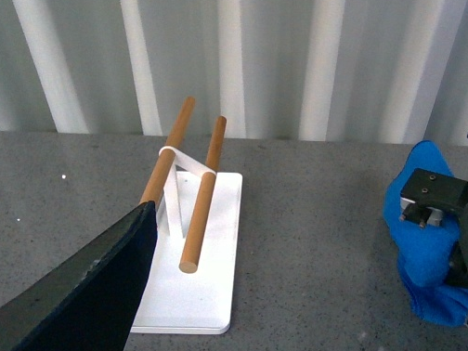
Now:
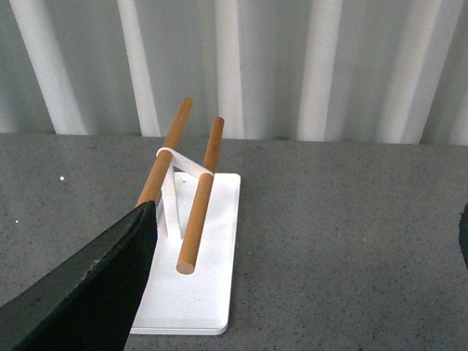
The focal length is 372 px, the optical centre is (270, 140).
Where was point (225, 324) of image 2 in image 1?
[227, 323]
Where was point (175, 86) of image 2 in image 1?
[177, 85]
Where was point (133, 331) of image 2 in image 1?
[135, 331]
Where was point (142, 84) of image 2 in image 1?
[144, 83]
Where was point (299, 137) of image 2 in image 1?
[301, 137]
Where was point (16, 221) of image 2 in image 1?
[17, 219]
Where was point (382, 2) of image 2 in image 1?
[384, 2]
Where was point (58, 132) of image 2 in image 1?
[59, 130]
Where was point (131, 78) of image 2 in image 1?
[133, 77]
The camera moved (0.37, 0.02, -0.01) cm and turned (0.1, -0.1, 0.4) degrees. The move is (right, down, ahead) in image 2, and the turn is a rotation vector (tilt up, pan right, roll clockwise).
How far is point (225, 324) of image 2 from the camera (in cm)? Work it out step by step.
Same point in image 1: (227, 323)
Lens distortion: small
Without the rotation = (227, 323) rotated by (-0.1, 0.1, -0.4) degrees = (229, 324)
Parallax in x = 229 - 225 = 4 px, too small to triangulate
Depth: about 36.7 cm
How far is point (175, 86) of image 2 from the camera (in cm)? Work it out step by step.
Same point in image 1: (177, 85)
Lens distortion: small
Without the rotation = (177, 85) rotated by (-0.1, 0.1, -0.4) degrees = (177, 86)
Parallax in x = 177 - 175 = 2 px, too small to triangulate
Depth: about 63.9 cm
